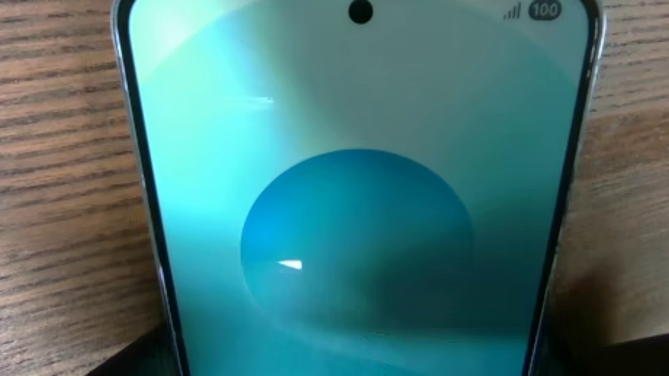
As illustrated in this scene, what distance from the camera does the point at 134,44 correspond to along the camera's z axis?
0.066 m

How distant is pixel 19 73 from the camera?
0.072m

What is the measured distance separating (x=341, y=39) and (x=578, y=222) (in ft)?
0.326

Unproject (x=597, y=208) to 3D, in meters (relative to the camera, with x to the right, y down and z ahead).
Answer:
(0.076, 0.006, 0.131)

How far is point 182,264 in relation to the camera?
0.079 metres

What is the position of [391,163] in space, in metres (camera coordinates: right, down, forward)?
(0.009, -0.004, 0.072)

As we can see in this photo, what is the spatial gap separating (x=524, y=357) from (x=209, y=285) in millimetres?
60

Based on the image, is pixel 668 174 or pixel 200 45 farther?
pixel 668 174

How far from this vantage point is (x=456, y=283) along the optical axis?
81 mm

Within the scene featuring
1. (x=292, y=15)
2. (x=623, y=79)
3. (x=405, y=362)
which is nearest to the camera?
(x=292, y=15)

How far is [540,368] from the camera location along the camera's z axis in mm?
84

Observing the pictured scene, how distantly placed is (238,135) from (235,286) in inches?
1.06

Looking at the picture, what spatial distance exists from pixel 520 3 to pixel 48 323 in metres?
0.096

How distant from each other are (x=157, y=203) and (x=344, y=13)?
41mm

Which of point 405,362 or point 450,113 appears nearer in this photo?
point 450,113

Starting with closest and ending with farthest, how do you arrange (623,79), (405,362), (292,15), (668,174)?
(292,15) < (405,362) < (623,79) < (668,174)

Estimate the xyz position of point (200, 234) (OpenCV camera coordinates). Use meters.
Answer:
(-0.021, 0.007, 0.077)

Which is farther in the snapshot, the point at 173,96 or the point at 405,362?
the point at 405,362

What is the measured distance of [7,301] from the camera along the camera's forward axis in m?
0.085

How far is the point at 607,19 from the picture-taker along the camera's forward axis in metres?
0.105

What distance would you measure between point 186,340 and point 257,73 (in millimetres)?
50

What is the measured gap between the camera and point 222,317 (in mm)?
84

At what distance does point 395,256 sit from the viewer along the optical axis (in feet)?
0.259
